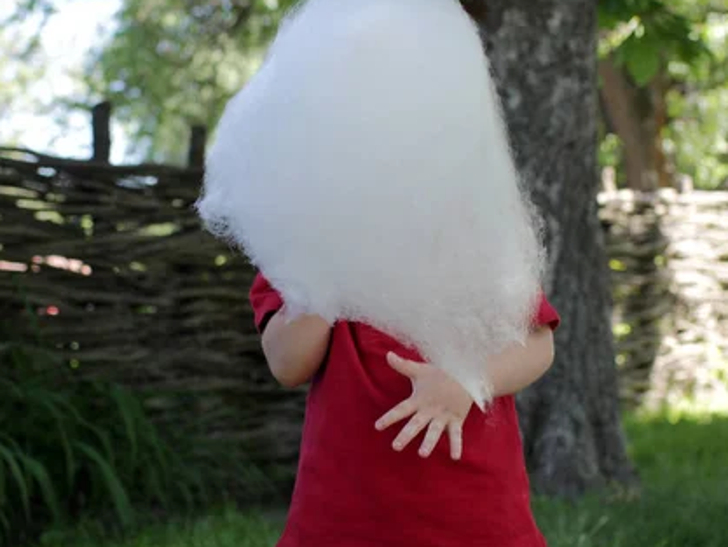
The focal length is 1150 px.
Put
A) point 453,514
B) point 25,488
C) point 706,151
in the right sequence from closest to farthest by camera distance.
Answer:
point 453,514 < point 25,488 < point 706,151

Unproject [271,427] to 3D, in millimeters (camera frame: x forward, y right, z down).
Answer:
(5045, -404, 671)

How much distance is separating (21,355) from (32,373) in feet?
0.25

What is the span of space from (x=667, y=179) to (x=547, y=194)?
8888mm

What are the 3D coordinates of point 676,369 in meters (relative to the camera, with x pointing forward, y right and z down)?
(7.85, 2.14, 0.66)

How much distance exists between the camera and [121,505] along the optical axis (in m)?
3.80

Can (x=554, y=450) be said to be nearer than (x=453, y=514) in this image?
No

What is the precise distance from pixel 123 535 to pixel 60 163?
151 centimetres

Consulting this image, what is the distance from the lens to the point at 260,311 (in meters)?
1.81

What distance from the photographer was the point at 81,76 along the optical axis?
12.0m

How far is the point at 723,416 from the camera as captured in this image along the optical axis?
6687mm

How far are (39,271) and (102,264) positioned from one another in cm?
25

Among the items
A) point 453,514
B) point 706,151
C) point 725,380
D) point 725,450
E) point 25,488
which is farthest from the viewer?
point 706,151

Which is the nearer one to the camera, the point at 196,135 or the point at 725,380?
the point at 196,135

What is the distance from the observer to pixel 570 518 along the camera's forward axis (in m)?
3.76

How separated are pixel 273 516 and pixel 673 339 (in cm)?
419

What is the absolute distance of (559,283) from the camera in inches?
172

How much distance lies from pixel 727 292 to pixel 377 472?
709 cm

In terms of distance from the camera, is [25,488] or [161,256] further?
[161,256]

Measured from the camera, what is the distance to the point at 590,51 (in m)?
4.37

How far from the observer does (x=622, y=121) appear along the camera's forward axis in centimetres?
1225

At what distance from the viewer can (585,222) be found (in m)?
4.42

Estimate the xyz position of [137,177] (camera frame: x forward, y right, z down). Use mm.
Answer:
(4796, -943, -399)
